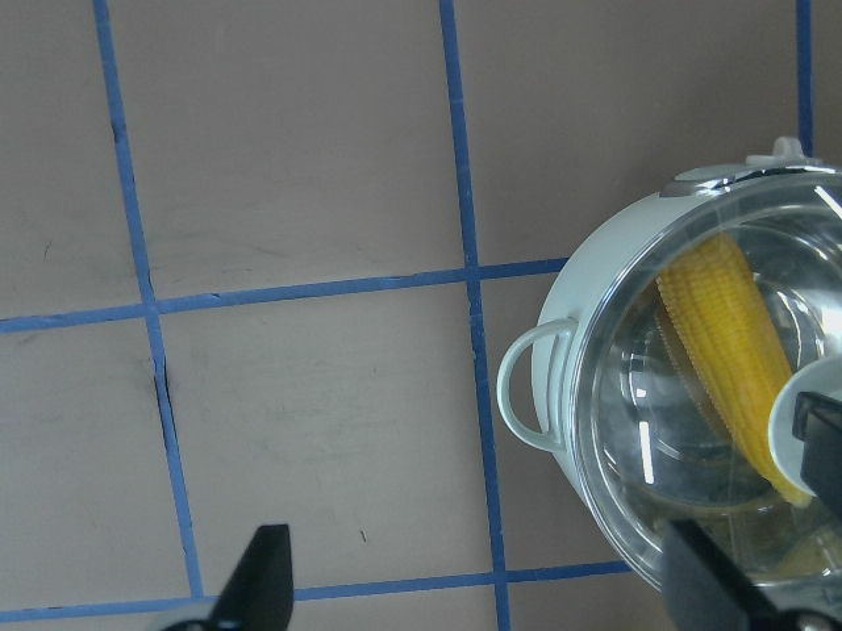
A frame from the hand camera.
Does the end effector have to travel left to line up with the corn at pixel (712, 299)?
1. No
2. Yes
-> 1
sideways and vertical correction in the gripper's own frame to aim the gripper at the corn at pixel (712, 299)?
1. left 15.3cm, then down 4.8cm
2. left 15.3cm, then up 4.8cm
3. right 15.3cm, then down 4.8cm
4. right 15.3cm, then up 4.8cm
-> 4
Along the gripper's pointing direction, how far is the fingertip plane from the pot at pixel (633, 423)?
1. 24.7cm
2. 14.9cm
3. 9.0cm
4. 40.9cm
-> 1
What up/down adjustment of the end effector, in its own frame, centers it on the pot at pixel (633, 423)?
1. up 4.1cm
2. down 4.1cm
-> 2
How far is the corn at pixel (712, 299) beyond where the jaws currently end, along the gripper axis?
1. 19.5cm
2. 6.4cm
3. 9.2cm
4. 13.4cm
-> 1
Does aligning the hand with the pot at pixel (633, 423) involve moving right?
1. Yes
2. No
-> 1
